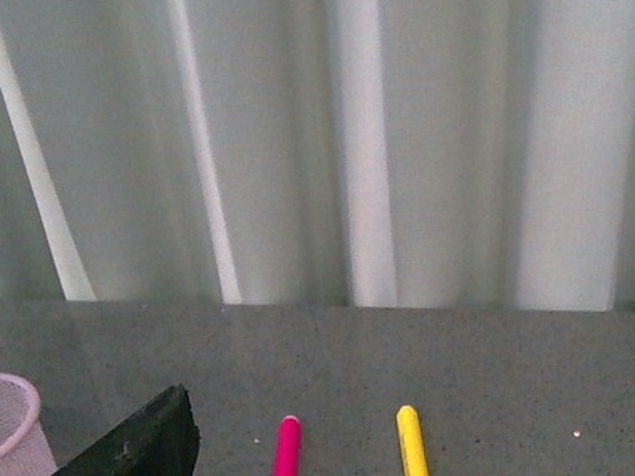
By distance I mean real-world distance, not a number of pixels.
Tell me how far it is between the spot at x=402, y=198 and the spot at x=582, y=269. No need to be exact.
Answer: About 7 inches.
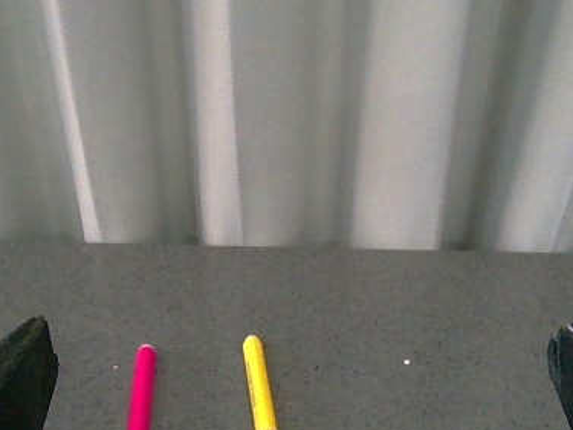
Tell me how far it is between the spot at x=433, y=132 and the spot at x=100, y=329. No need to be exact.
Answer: About 14 inches.
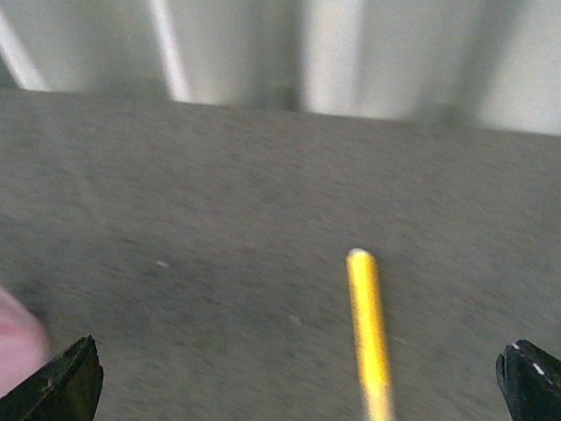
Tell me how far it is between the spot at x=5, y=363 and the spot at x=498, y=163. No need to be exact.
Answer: About 16 inches.
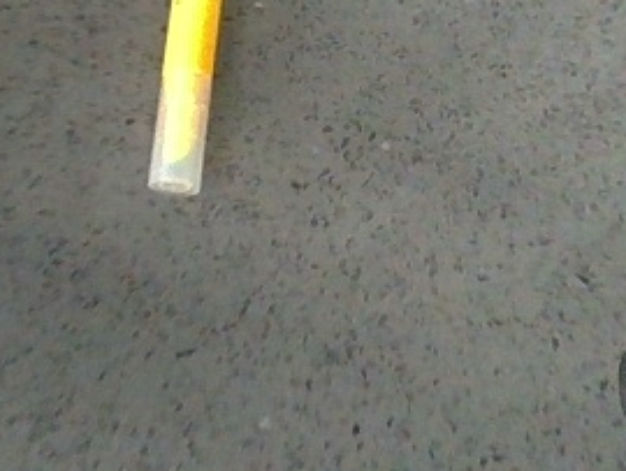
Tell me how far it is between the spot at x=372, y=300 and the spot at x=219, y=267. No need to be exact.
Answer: About 2 inches.
